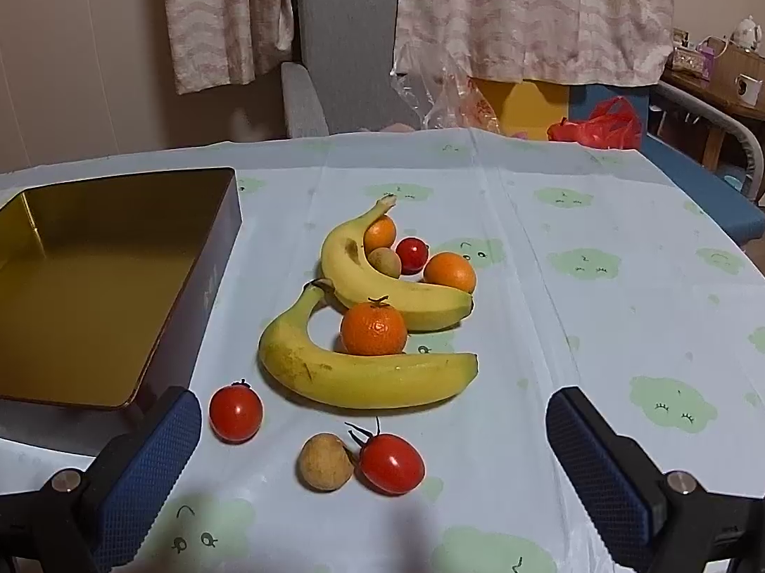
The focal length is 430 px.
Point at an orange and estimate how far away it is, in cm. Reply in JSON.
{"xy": [371, 328], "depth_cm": 24.8}
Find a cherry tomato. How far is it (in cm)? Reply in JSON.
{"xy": [234, 408], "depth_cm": 20.8}
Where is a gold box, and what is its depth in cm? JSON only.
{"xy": [74, 306], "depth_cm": 29.8}
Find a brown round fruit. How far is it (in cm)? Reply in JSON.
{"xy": [324, 465], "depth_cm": 18.4}
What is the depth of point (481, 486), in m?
0.194
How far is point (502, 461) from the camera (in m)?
0.206
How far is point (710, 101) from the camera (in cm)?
101.7
